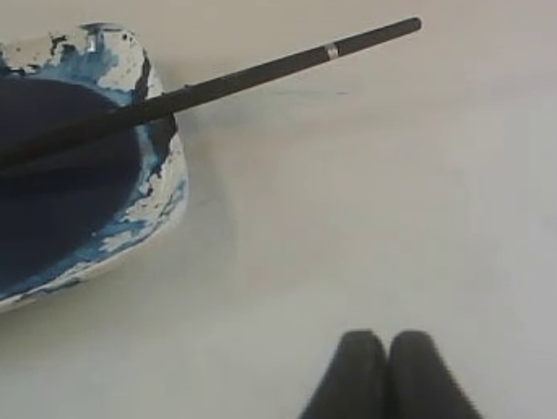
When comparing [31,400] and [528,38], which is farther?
[528,38]

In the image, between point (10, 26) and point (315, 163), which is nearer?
point (315, 163)

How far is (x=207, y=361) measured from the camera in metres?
0.322

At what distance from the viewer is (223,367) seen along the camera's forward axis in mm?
318

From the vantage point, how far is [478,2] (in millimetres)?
571

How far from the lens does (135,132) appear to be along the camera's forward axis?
43.0 cm

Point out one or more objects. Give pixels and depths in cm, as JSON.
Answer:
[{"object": "brush", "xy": [181, 101], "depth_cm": 42.4}]

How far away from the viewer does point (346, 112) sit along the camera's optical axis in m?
0.461

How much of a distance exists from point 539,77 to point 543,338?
22.0cm

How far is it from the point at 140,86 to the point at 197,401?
0.715 ft

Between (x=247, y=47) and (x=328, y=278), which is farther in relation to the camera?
(x=247, y=47)

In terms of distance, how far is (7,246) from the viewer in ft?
1.233

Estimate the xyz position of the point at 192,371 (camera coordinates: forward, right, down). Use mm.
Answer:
(318, -33, 62)

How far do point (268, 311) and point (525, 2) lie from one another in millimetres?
350

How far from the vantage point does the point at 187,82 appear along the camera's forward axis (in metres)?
0.503

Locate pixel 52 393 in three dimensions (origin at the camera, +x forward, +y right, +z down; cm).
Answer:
(31.7, -8.3, 6.9)

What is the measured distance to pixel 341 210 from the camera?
0.390m

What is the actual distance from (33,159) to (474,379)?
24.3 centimetres
